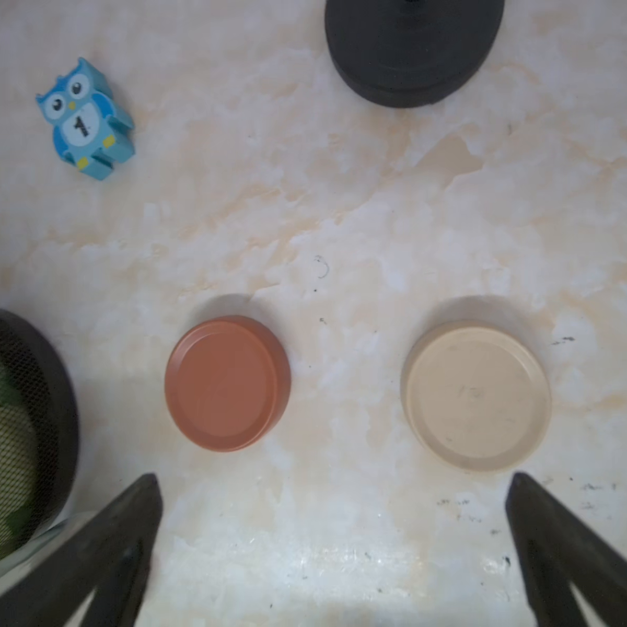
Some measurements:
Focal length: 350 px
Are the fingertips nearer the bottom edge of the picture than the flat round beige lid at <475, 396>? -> yes
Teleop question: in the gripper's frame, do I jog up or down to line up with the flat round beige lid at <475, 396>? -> down
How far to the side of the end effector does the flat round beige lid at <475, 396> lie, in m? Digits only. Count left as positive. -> -0.08
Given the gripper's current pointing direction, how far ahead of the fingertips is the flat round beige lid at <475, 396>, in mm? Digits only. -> 100
